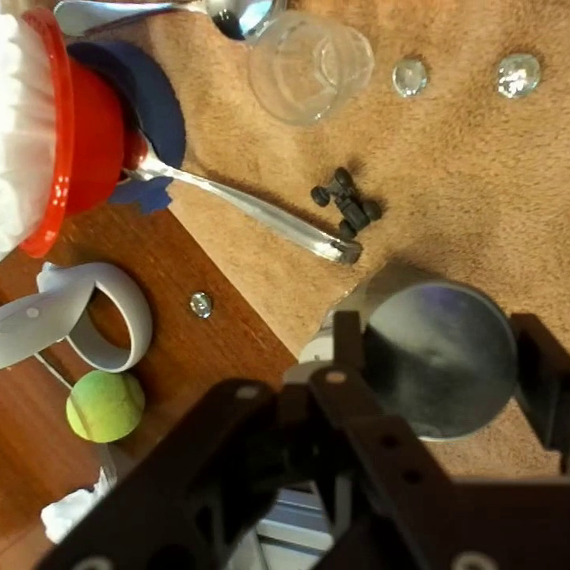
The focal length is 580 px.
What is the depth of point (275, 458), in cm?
11.7
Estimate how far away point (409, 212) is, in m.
0.341
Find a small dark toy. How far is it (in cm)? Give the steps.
Pixel: (362, 212)
Opposite edges: (330, 181), (364, 227)
Apparent size = √((364 - 330)² + (227 - 181)²) = 57 px
Physical size ≈ 3.5 cm
Depth = focal length × physical size / apparent size = 580 × 3.5 / 57 = 35.6 cm
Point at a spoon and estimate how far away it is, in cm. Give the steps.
Pixel: (338, 250)
Opposite edges: (139, 157), (350, 264)
Apparent size = √((350 - 139)² + (264 - 157)²) = 237 px
Physical size ≈ 16.0 cm
Depth = focal length × physical size / apparent size = 580 × 16.0 / 237 = 39.2 cm
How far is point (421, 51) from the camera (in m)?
0.305
